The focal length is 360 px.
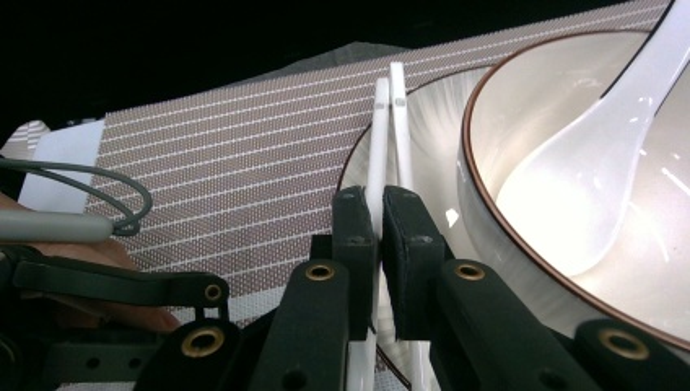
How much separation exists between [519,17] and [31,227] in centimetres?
123.2

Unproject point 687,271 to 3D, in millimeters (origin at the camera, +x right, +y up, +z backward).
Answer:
(125, -28, -128)

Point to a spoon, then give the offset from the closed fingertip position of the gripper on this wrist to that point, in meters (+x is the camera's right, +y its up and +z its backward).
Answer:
(594, 153), offset (0.086, 0.022, -0.020)

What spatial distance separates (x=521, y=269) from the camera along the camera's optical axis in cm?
9.1

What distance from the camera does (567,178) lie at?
135mm

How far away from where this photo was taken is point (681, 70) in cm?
12.0

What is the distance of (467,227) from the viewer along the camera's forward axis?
0.11 m

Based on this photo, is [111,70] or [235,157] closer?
[235,157]

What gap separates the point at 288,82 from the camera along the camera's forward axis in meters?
0.25

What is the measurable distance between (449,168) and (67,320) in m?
0.16

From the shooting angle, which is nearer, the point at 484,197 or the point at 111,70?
the point at 484,197

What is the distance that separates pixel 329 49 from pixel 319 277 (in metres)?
1.10

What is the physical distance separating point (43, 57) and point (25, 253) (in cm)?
119.4

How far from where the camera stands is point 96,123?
24.7 centimetres

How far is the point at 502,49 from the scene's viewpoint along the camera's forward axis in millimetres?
241

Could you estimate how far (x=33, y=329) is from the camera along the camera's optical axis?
0.09 metres

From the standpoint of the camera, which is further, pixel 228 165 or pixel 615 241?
pixel 228 165

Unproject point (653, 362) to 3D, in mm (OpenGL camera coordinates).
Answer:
(46, -25, -52)

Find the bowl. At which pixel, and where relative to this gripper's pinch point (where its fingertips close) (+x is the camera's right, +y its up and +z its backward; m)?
[659,232], offset (0.113, -0.008, -0.023)
